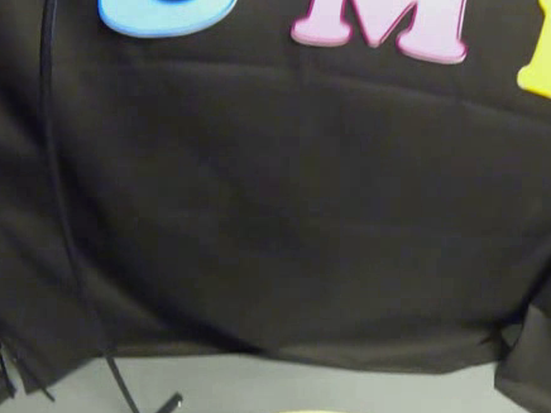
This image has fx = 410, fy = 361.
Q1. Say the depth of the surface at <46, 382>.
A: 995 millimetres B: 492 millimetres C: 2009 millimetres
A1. A

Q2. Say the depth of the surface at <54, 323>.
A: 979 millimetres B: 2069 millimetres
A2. A

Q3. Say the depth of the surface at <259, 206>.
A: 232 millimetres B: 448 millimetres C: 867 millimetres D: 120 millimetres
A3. C

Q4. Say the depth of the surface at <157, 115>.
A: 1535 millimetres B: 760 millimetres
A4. B

